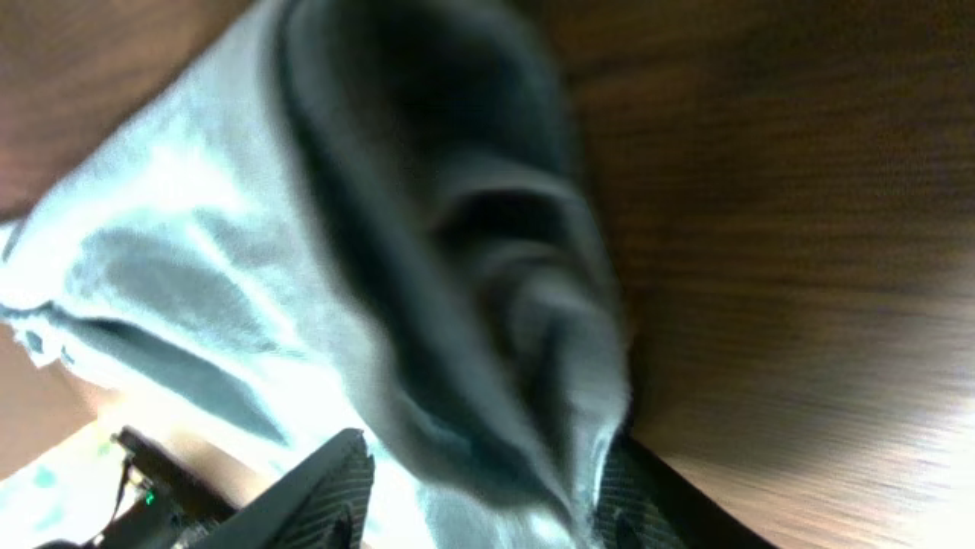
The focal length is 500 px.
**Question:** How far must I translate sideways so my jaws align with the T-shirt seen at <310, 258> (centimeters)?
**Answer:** Left: 3.6 cm

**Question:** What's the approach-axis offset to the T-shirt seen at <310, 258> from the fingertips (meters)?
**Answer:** ~0.023 m

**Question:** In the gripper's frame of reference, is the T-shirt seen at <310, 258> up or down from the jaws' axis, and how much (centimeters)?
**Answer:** Up: 3.1 cm

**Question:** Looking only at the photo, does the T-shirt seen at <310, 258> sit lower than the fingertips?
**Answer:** No

